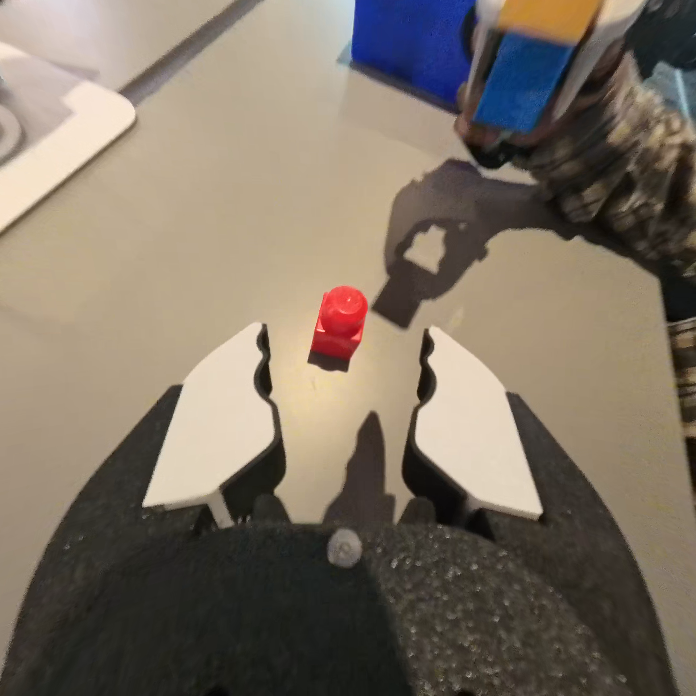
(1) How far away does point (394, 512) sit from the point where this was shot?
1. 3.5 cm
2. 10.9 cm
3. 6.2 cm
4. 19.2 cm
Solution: 4. 19.2 cm
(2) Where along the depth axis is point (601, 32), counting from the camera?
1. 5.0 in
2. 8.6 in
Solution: 1. 5.0 in
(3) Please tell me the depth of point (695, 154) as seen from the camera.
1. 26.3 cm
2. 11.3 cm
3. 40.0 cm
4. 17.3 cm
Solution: 1. 26.3 cm
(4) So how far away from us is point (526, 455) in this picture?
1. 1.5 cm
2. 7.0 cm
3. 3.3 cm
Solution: 2. 7.0 cm
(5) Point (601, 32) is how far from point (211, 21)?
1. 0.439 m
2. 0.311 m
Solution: 1. 0.439 m
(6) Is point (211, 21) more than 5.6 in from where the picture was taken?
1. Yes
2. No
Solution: 1. Yes
